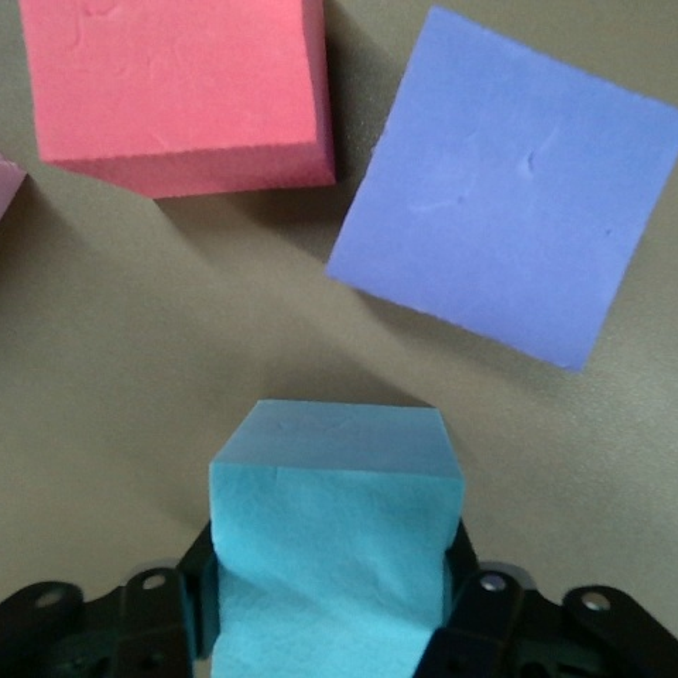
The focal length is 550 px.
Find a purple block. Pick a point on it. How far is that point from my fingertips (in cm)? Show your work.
Where the fingertips would meet: pixel (337, 552), depth ≈ 16.4 cm
Purple block: pixel (519, 170), depth ≈ 11.5 cm
Forward = object depth - fingertip depth = 11.5 - 16.4 = -4.9 cm
Right of the fingertips ≈ 4.1 cm
Down from the fingertips ≈ -9.9 cm
Straight-line distance = √(forward² + right² + down²) = √((-4.9)² + 4.1² + (-9.9)²) = 11.8 cm
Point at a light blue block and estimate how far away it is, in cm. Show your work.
Location: (336, 497)
Opposite edges: (213, 539), (452, 539)
Apparent size = 452 - 213 = 239 px
Real size ≈ 5.6 cm
Depth = focal length · real size / apparent size = 550 · 5.6 / 239 = 12.9 cm
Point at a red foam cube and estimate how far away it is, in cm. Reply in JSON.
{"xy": [167, 98], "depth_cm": 11.4}
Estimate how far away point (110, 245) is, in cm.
17.5
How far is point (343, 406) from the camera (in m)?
0.177
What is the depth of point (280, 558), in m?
0.129
